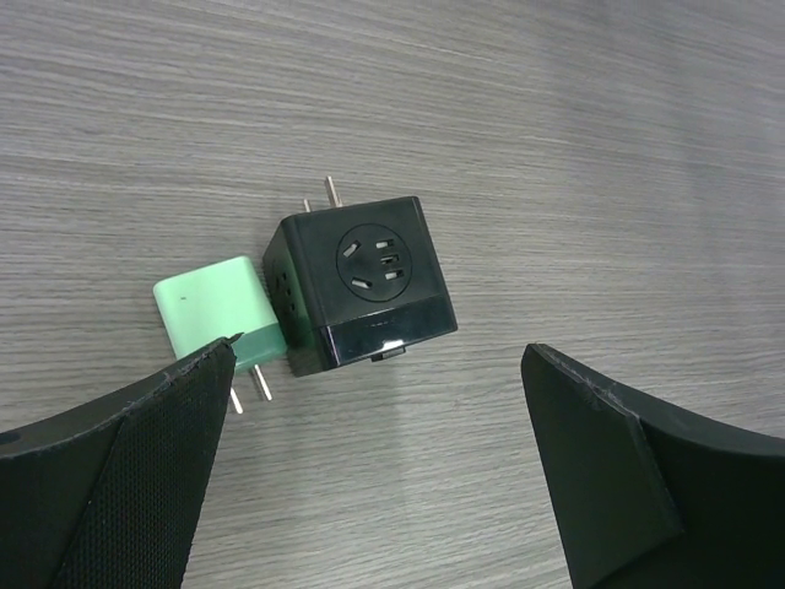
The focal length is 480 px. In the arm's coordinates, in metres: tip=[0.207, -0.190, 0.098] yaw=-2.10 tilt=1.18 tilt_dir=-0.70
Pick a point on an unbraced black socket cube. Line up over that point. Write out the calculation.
Unbraced black socket cube: pixel (352, 273)
Spot straight below the gripper: (353, 366)
Error right in the image ~ -0.002 m
Error up in the image ~ 0.035 m
Image right, in the arm's axes = (cos(yaw), sin(yaw)) = (cos(-2.10), sin(-2.10)) = (-0.505, -0.863)
Image up, in the arm's axes = (-sin(yaw), cos(yaw)) = (0.863, -0.505)
Move = error right * image right + error up * image up = -0.002 * (-0.505, -0.863) + 0.035 * (0.863, -0.505) = (0.031, -0.016) m
Goal = tip + move = (0.207, -0.190) + (0.031, -0.016) = (0.238, -0.206) m
Length of the move = sqrt(0.031**2 + (-0.016)**2) = 0.035 m
Lined up to begin with (within 0.02 m)? 0.035 >= 0.02, so no
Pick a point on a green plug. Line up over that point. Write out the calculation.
Green plug: pixel (209, 303)
Spot straight below the gripper: (353, 366)
Error right in the image ~ -0.050 m
Error up in the image ~ 0.025 m
Image right, in the arm's axes = (cos(yaw), sin(yaw)) = (cos(-2.10), sin(-2.10)) = (-0.505, -0.863)
Image up, in the arm's axes = (-sin(yaw), cos(yaw)) = (0.863, -0.505)
Move = error right * image right + error up * image up = -0.050 * (-0.505, -0.863) + 0.025 * (0.863, -0.505) = (0.047, 0.031) m
Goal = tip + move = (0.207, -0.190) + (0.047, 0.031) = (0.254, -0.159) m
Length of the move = sqrt(0.047**2 + 0.031**2) = 0.056 m
Lined up to begin with (within 0.02 m)? 0.056 >= 0.02, so no
